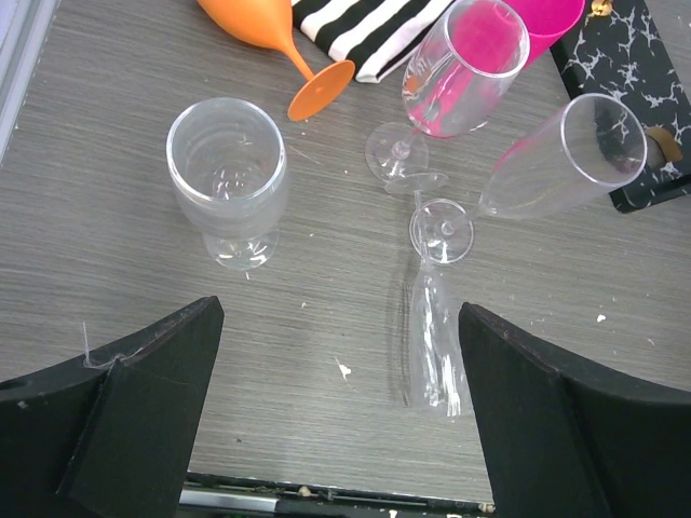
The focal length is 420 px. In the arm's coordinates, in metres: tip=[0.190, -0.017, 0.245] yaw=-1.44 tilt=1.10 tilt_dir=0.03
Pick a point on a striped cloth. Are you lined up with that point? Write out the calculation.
Striped cloth: pixel (373, 32)
Going straight down, the gripper lands at: (293, 333)
Error right in the picture ≈ 0.070 m
Error up in the picture ≈ 0.304 m
Picture right, in the arm's axes = (cos(yaw), sin(yaw)) = (cos(-1.44), sin(-1.44)) = (0.130, -0.991)
Picture up, in the arm's axes = (-sin(yaw), cos(yaw)) = (0.991, 0.130)
Move = error right · picture right + error up · picture up = 0.070 · (0.130, -0.991) + 0.304 · (0.991, 0.130) = (0.310, -0.030) m
New position = tip + move = (0.190, -0.017) + (0.310, -0.030) = (0.500, -0.047) m
Length of the move = √(0.310² + (-0.030)²) = 0.311 m
Lined up (within 0.02 m)? 0.311 ≥ 0.02, so no
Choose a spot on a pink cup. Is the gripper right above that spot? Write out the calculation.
Pink cup: pixel (547, 21)
Going straight down, the gripper lands at: (293, 333)
Error right in the picture ≈ 0.174 m
Error up in the picture ≈ 0.229 m
Picture right, in the arm's axes = (cos(yaw), sin(yaw)) = (cos(-1.44), sin(-1.44)) = (0.130, -0.991)
Picture up, in the arm's axes = (-sin(yaw), cos(yaw)) = (0.991, 0.130)
Move = error right · picture right + error up · picture up = 0.174 · (0.130, -0.991) + 0.229 · (0.991, 0.130) = (0.250, -0.143) m
New position = tip + move = (0.190, -0.017) + (0.250, -0.143) = (0.440, -0.160) m
Length of the move = √(0.250² + (-0.143)²) = 0.288 m
Lined up (within 0.02 m)? 0.288 ≥ 0.02, so no
